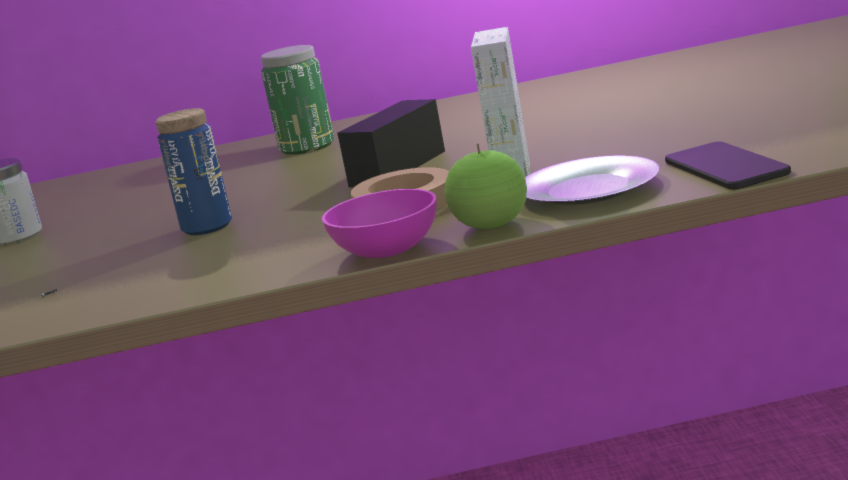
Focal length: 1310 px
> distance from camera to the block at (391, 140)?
5.2 ft
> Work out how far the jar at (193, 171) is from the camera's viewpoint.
4.9 ft
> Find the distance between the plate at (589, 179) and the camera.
4.7 ft
